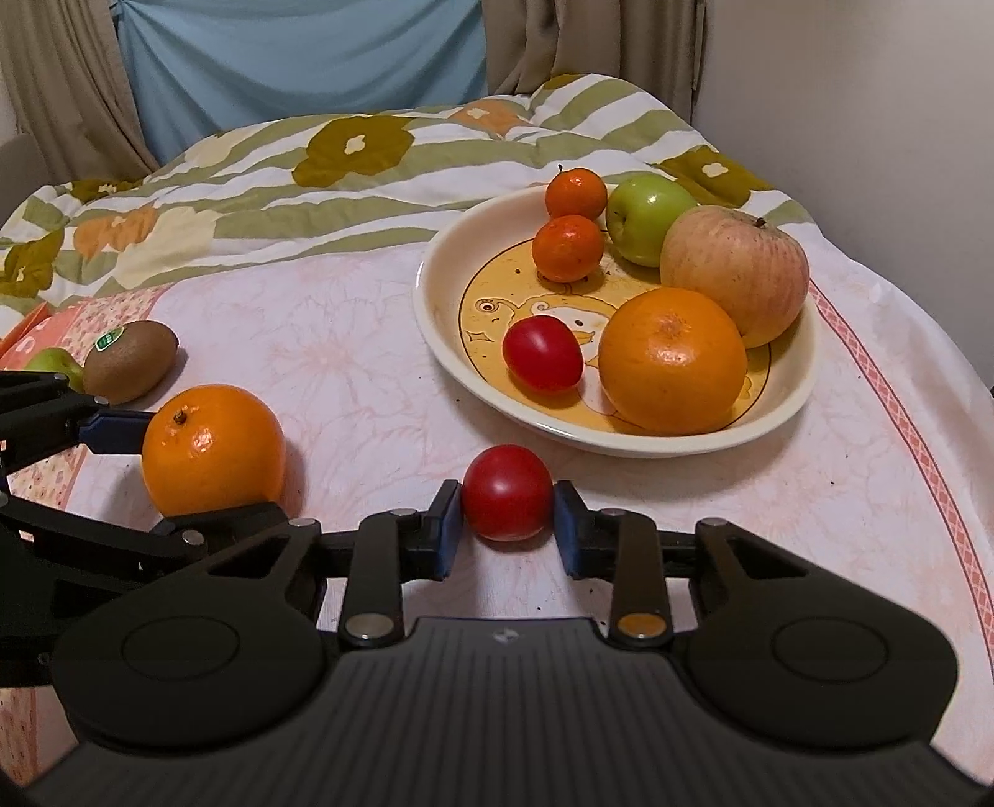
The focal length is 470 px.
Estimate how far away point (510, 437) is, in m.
0.187
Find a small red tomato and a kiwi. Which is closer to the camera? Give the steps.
Small red tomato: pixel (505, 486), depth ≈ 13.4 cm
Kiwi: pixel (132, 357), depth ≈ 18.7 cm
Depths: 13.4 < 18.7
Closer to the camera: small red tomato
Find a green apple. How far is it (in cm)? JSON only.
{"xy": [647, 203], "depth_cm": 22.5}
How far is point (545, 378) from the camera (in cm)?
18.1
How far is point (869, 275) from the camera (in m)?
0.247
